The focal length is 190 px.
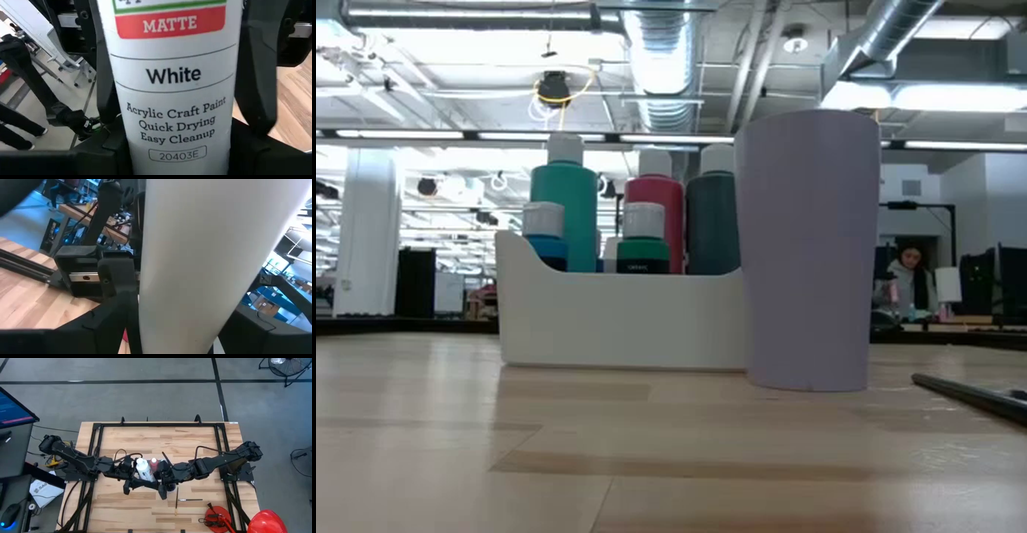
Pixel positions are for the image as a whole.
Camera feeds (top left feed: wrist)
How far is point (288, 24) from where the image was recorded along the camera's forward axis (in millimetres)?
103

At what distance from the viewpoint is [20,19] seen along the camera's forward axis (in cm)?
297.1

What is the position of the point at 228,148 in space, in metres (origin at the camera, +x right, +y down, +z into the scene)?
(0.028, 0.024, 0.073)

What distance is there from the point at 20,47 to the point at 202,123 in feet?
2.04

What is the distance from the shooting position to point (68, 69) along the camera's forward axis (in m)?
3.14

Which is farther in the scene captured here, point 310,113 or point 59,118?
point 59,118

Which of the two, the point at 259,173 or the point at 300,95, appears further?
the point at 300,95

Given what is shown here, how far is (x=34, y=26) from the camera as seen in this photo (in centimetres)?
308.1

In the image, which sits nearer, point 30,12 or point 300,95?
point 300,95

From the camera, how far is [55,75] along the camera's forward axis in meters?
3.58

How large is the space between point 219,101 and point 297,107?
44.0 cm

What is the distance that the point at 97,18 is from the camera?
3.52 inches

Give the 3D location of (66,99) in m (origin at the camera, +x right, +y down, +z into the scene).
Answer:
(-1.505, 0.196, 3.118)

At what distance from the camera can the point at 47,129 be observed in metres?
2.73

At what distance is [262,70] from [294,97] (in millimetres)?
436

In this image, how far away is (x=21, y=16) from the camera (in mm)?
2987

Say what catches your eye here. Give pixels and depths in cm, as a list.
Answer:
- bottle (171,75): 5.2 cm

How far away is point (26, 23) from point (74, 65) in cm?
104.4
